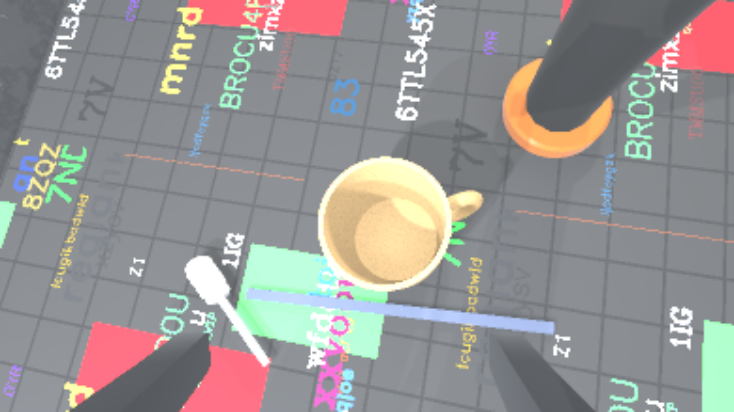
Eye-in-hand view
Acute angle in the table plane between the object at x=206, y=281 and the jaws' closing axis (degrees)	50
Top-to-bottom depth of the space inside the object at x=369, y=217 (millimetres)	91
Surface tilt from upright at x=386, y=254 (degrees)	90
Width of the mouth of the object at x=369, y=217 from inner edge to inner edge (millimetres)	82
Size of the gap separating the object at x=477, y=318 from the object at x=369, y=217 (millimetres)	16
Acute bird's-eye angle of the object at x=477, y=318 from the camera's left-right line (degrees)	7
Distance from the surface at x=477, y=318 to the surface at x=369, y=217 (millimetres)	124
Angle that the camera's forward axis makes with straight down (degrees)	14
